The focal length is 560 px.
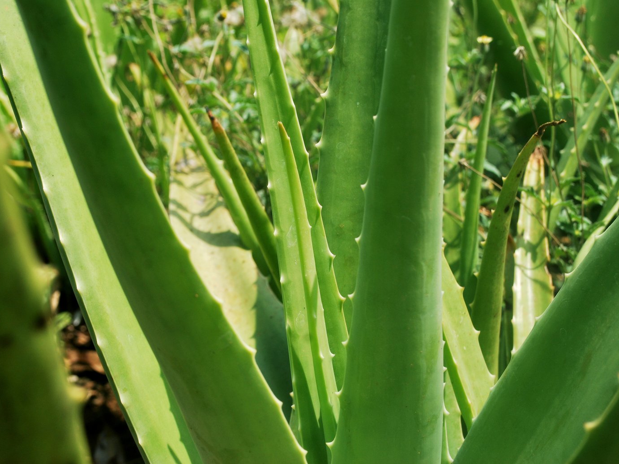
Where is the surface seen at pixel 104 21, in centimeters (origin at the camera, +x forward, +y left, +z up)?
(167, 61, 63)

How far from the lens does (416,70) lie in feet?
1.21

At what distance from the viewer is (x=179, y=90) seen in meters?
1.36

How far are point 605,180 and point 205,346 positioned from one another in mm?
964

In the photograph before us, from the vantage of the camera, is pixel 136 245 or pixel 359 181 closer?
pixel 136 245

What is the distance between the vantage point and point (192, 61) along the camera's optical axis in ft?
5.09

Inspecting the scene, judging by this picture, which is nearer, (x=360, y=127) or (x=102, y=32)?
(x=360, y=127)

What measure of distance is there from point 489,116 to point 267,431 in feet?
2.00

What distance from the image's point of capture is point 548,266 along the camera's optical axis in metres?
1.15

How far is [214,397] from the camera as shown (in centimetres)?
42

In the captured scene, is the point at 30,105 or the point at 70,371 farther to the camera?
the point at 70,371

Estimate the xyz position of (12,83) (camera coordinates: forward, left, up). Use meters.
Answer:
(0.45, 0.24, 0.12)

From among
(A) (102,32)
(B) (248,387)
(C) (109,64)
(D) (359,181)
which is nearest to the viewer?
(B) (248,387)

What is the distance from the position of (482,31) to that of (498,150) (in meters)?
0.26

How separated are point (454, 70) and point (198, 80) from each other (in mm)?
652

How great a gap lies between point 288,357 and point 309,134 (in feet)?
1.60

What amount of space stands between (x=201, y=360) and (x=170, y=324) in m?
0.04

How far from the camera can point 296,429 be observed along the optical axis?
0.60 metres

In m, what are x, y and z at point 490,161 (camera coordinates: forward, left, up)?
(1.26, -0.41, 0.16)

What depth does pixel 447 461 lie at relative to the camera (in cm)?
54

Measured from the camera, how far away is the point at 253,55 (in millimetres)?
591

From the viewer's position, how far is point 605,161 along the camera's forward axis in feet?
3.10

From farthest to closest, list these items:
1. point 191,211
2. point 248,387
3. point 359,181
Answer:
point 191,211 > point 359,181 > point 248,387
